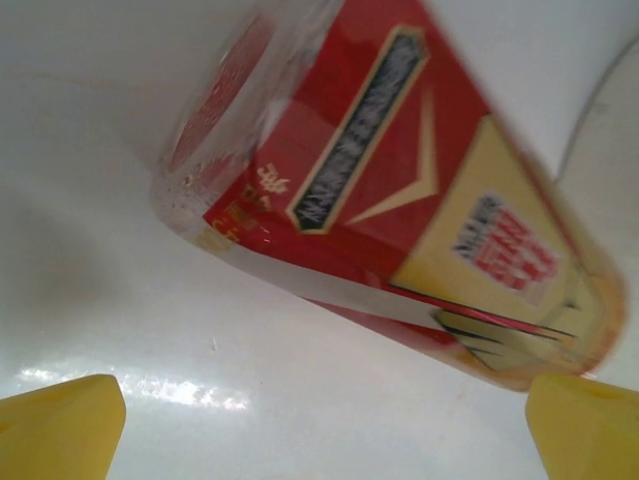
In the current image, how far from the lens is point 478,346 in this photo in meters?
0.10

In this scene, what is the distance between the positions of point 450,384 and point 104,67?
0.18 meters

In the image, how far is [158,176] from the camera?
110mm

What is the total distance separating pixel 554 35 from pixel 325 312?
5.96 inches

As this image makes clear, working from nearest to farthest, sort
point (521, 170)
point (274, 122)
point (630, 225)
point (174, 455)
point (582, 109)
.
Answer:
point (274, 122) < point (521, 170) < point (174, 455) < point (630, 225) < point (582, 109)

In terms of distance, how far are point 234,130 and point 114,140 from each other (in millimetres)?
53

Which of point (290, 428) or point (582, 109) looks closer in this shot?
point (290, 428)

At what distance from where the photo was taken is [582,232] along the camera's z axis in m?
0.11

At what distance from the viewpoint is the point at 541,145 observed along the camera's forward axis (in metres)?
0.18

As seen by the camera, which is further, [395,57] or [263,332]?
[263,332]

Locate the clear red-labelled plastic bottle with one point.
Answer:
(399, 201)

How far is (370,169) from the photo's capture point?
2.73 inches

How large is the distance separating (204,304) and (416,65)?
3.55 inches

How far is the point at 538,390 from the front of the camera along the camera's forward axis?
0.09 m

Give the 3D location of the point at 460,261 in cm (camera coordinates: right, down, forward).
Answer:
(3.0, 0.5, 8.7)

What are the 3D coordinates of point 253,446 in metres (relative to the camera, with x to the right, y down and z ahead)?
(-0.024, 0.074, 0.145)

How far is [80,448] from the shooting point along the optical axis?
3.11 inches

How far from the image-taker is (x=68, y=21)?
0.307 ft
